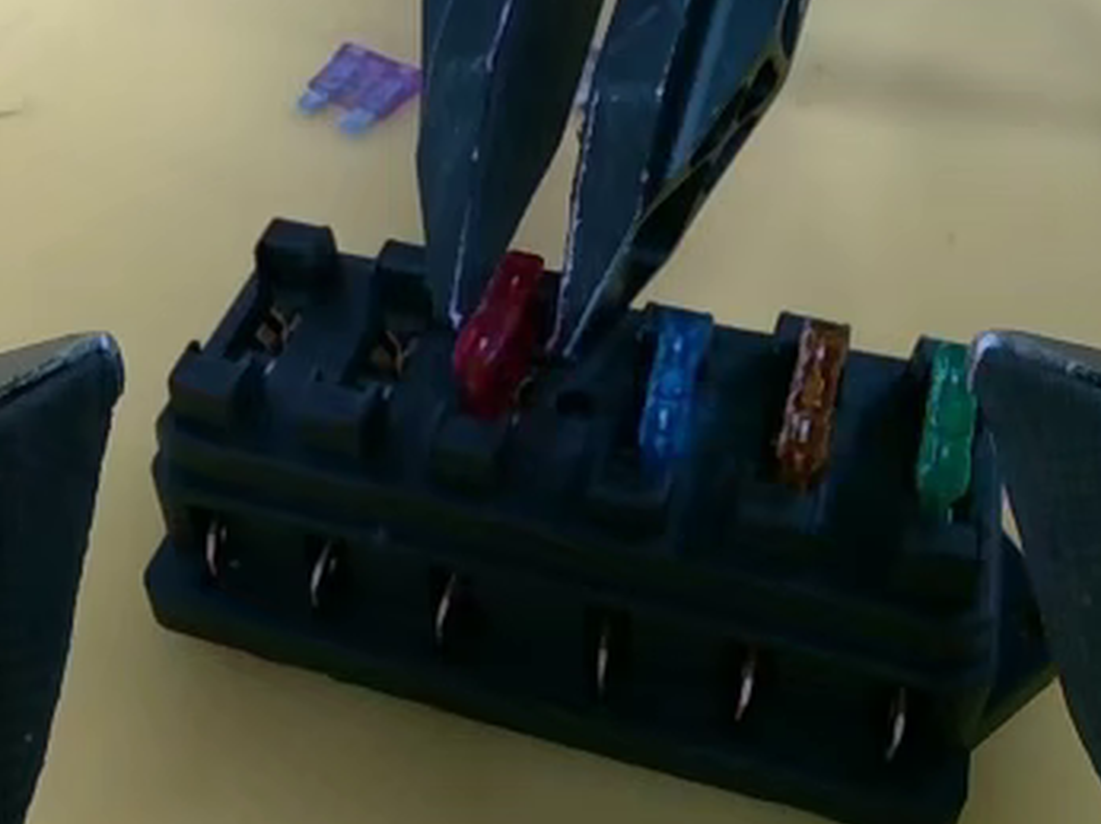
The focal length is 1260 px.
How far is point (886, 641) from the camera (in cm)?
12.5
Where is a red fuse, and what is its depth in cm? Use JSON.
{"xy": [504, 329], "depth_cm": 14.3}
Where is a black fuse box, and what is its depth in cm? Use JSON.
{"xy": [708, 621], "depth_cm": 12.9}
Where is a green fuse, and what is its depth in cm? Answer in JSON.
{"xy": [943, 415], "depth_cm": 12.7}
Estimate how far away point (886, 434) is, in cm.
13.7
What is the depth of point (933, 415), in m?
0.128
